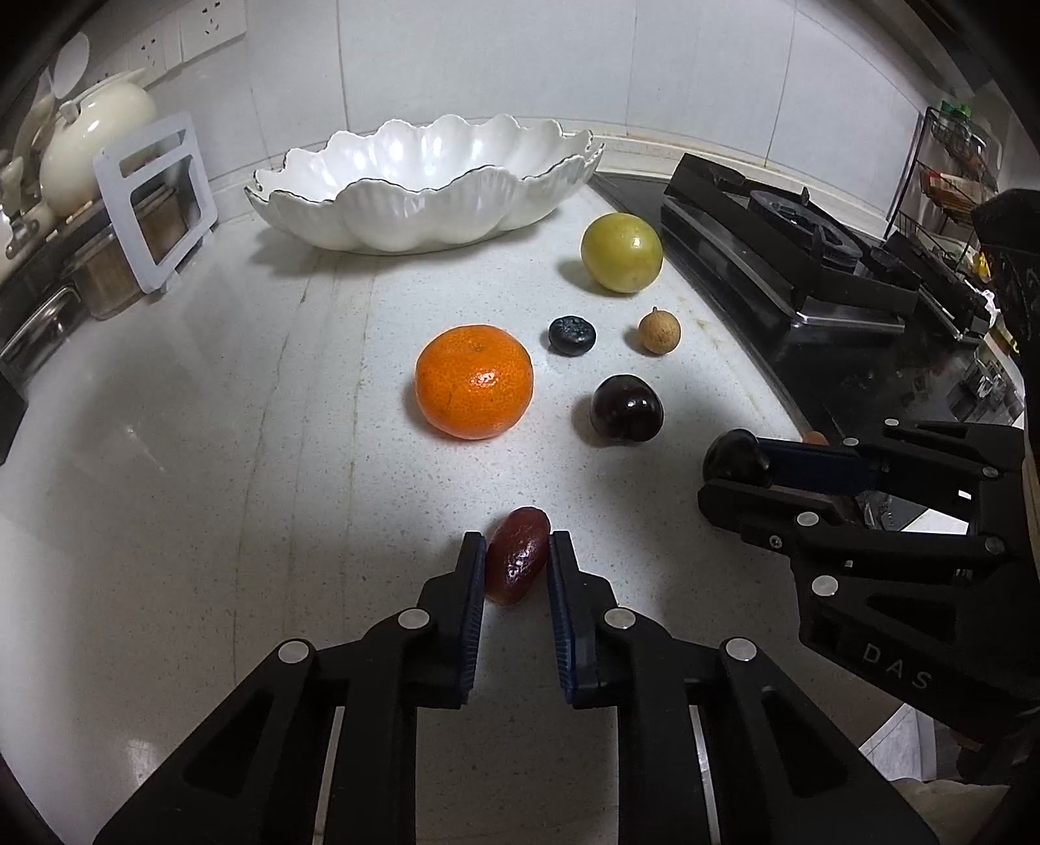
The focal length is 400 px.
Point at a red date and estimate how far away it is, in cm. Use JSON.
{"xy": [517, 563], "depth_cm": 11.3}
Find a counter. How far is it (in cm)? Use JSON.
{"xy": [195, 488], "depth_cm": 13.7}
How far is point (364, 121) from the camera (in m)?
0.32
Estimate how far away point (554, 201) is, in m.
0.23
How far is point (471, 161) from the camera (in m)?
0.34
